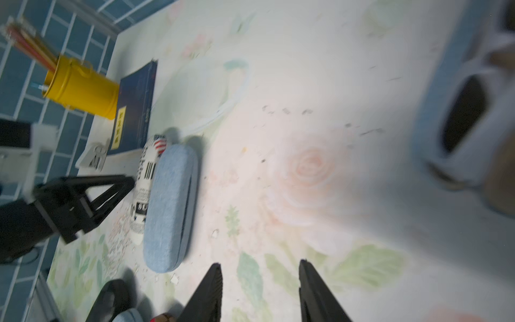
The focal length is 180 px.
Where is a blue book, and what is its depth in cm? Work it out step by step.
Pixel: (136, 84)
Edge pixels: (126, 151), (141, 68)
Size in pixels = √((141 - 126)² + (151 - 68)²) = 84 px
Real size ≈ 18.4 cm
Distance = focal length · real size / size in pixels = 180 · 18.4 / 84 = 39.4 cm
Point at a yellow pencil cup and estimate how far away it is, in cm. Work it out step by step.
Pixel: (79, 88)
Edge pixels: (76, 108), (89, 66)
Size in pixels = √((89 - 76)² + (108 - 66)²) = 44 px
Real size ≈ 9.3 cm
Distance = focal length · real size / size in pixels = 180 · 9.3 / 44 = 38.0 cm
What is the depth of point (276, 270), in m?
0.184
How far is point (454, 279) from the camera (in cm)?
12.2
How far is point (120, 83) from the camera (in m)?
0.453
